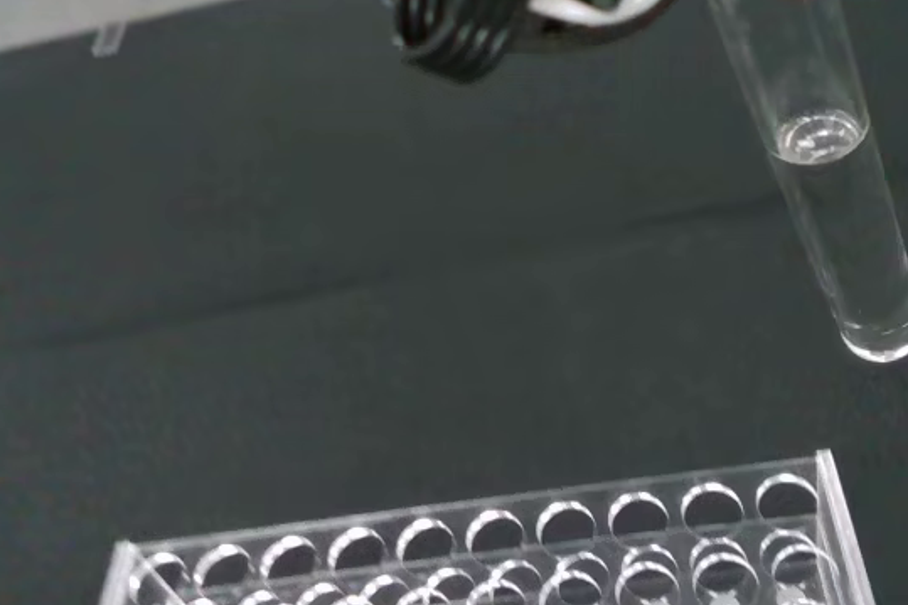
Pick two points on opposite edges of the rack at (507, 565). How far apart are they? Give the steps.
Physical size ≈ 25.1 cm
Edge pixels: (115, 544), (858, 544)
Size in the image = 858 − 115 = 743 px
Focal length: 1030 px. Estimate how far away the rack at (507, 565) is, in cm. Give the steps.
Depth = focal length × physical size / size in the image = 1030 × 25.1 / 743 = 34.8 cm
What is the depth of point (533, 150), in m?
0.586
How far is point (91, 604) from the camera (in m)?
0.432
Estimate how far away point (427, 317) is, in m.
0.510
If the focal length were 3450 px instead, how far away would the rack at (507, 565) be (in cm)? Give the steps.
Depth = focal length × physical size / size in the image = 3450 × 25.1 / 743 = 116.5 cm
